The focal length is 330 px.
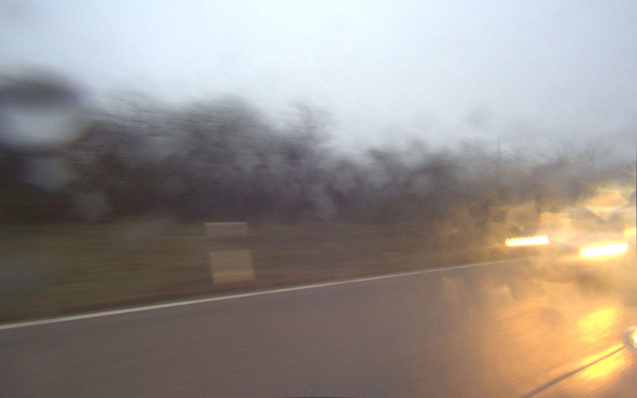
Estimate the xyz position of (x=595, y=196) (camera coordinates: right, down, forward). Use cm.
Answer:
(1914, -32, 2281)

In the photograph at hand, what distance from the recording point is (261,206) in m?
10.4

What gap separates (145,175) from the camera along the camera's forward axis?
8.97 metres

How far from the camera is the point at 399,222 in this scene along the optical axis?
12432 mm

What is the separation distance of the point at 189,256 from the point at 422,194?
34.2 ft

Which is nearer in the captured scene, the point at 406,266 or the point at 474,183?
the point at 406,266

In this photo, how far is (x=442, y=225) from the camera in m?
13.1

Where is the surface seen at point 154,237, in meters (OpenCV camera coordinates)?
(-3.98, 0.83, 7.80)

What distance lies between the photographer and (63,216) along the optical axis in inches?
301

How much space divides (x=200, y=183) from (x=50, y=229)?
11.4ft

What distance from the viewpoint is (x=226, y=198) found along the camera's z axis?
9.73m

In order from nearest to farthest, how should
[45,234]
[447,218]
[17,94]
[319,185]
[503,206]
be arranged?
[45,234] < [17,94] < [319,185] < [447,218] < [503,206]

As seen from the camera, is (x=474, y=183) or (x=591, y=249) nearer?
(x=591, y=249)

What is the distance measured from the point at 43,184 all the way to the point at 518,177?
61.9 feet

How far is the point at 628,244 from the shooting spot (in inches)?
268

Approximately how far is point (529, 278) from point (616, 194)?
79.8ft

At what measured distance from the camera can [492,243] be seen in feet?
41.6

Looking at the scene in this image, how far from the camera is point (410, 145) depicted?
592 inches

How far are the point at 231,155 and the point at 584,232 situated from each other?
31.1 ft

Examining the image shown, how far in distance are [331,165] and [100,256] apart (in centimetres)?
795

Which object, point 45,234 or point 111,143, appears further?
point 111,143

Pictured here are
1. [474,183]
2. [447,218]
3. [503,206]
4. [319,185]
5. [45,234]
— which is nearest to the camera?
[45,234]

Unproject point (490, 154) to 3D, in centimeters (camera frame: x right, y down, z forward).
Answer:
(900, -237, 1729)
